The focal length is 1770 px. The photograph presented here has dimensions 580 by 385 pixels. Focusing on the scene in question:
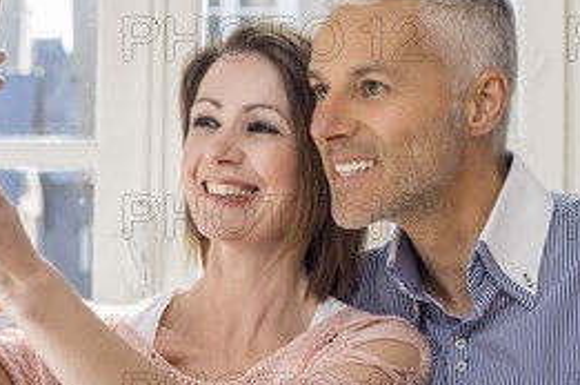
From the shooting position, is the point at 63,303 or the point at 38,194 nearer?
the point at 63,303

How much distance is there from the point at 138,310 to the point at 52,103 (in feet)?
3.87

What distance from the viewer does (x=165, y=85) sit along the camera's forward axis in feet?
10.8

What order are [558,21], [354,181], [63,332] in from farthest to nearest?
[558,21] → [354,181] → [63,332]

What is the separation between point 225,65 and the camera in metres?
2.29

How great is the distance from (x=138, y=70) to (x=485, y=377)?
1.41 metres

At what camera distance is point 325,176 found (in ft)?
7.38

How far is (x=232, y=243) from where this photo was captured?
223cm

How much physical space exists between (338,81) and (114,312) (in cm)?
44

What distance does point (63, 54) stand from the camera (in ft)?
11.4

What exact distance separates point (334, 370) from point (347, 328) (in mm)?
125

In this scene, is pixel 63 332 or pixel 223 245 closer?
pixel 63 332

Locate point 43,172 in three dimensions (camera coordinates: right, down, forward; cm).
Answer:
(-47, -4, 340)

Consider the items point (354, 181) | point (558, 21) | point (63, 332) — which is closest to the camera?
point (63, 332)

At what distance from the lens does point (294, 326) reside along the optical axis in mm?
2239

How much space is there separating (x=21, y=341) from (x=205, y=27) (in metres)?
1.25

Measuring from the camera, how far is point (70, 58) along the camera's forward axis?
3.46 metres

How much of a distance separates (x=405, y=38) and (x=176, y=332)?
1.55 feet

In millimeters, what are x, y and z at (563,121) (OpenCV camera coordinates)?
(472, -123, 3060)

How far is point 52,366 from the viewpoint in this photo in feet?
6.01

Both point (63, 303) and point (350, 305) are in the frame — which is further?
point (350, 305)

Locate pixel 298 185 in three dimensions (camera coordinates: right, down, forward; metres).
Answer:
(0.01, -0.01, 2.24)

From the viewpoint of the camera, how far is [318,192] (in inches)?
89.1
